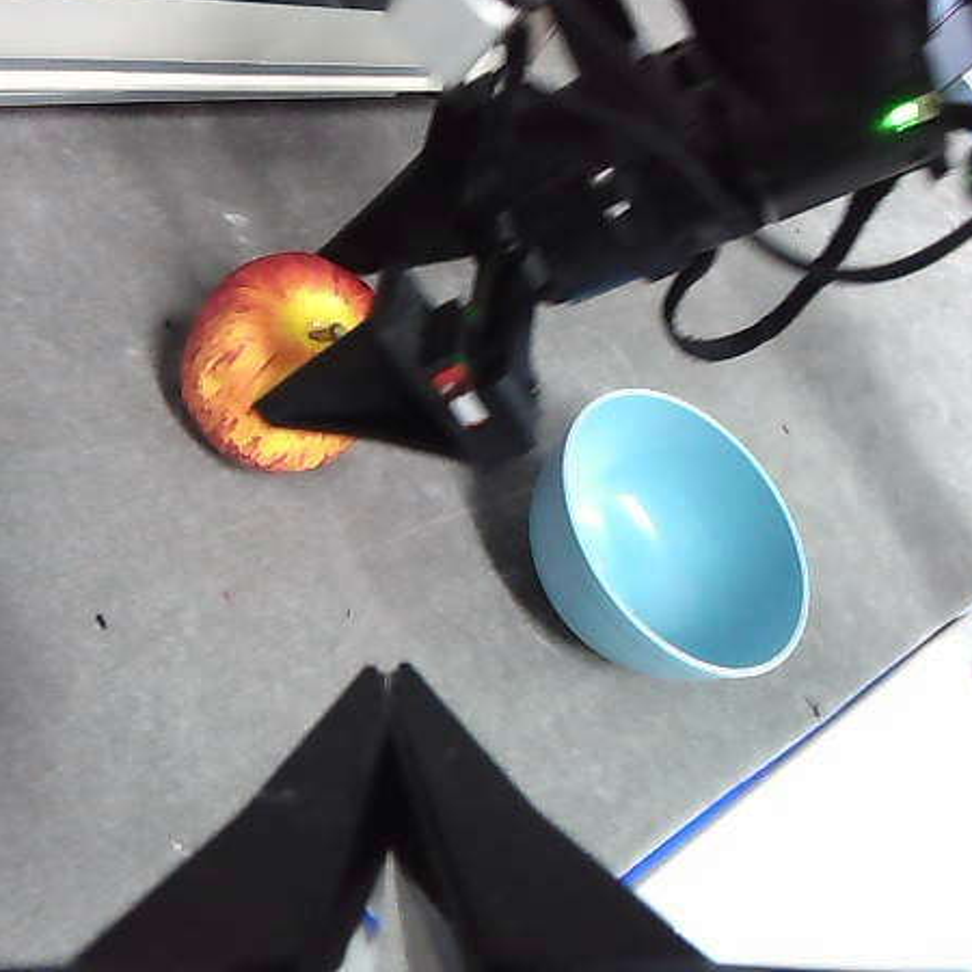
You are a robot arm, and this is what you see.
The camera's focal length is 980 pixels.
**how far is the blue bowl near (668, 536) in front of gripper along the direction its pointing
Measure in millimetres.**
294 millimetres

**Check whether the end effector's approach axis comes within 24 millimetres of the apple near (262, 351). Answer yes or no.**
No

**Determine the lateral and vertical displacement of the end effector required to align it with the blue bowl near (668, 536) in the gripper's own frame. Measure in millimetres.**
Right by 124 millimetres, then down by 118 millimetres

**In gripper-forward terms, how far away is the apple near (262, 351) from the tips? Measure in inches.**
8.2 inches

